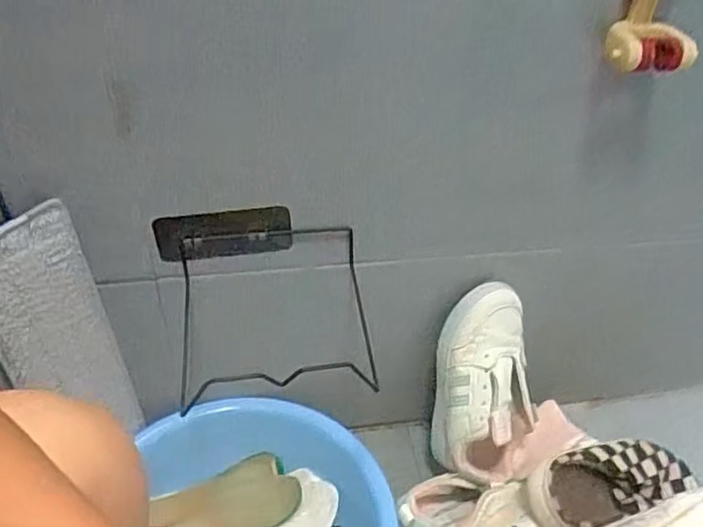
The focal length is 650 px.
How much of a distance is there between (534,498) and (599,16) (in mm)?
497

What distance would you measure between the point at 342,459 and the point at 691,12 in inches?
23.48

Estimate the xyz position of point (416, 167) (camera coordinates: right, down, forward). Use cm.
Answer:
(6.8, -10.0, 67.4)

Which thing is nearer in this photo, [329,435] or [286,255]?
[286,255]

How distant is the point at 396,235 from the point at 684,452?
0.565 metres

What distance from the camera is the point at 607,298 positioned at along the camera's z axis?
0.845 m

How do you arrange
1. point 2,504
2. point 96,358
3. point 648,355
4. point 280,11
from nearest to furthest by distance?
point 2,504, point 280,11, point 96,358, point 648,355

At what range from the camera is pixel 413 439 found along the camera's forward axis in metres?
0.867

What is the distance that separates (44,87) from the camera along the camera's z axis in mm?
582

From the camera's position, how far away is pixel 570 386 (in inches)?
36.20

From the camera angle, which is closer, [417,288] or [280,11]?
[280,11]

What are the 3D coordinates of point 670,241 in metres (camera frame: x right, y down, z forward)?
(0.400, -0.027, 0.798)

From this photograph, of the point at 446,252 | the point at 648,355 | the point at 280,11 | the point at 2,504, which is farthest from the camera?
the point at 648,355

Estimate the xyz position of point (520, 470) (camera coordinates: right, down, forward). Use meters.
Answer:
(0.202, 0.248, 0.768)

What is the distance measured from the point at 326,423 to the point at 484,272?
0.841 feet

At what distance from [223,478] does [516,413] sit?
0.366m

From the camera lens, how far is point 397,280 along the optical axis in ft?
2.418

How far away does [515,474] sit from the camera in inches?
30.22

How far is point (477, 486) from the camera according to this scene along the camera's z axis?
745mm

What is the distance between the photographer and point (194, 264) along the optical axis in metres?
0.687

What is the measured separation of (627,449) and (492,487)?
0.174 metres

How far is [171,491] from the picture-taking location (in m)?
0.813

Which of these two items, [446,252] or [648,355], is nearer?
[446,252]
